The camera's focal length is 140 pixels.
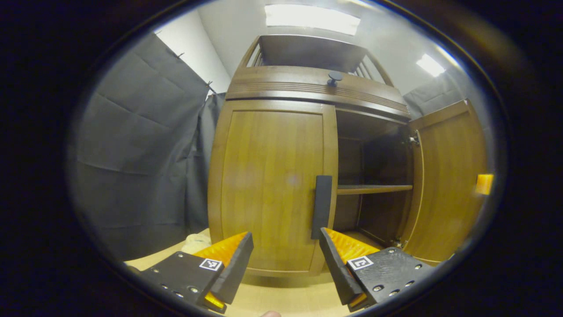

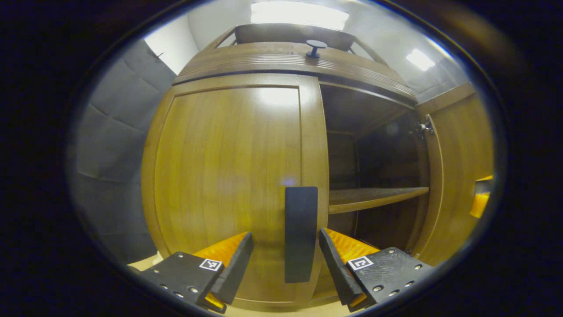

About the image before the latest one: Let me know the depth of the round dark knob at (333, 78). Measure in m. 0.100
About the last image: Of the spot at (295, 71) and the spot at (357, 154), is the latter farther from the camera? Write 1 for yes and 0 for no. 1
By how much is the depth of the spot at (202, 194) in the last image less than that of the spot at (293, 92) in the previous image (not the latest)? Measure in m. 0.056
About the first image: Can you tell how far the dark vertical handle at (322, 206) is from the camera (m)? 0.095
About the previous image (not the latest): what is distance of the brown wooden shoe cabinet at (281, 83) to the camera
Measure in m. 0.113
